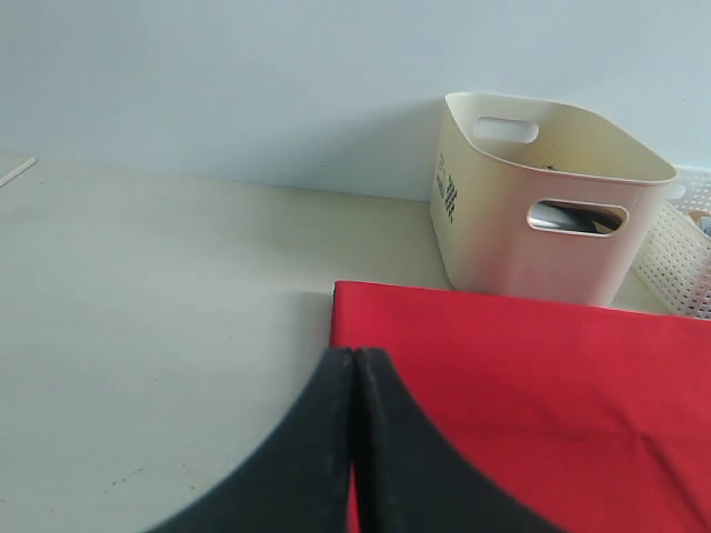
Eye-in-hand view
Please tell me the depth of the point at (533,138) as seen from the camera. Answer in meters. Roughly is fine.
0.67 meters from the camera.
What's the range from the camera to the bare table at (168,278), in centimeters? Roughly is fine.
Approximately 50 centimeters.
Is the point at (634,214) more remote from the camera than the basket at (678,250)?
nope
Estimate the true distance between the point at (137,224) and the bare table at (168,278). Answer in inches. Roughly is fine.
Straight line: 4 inches.
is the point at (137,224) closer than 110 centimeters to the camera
yep
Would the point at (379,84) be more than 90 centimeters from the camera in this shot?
nope
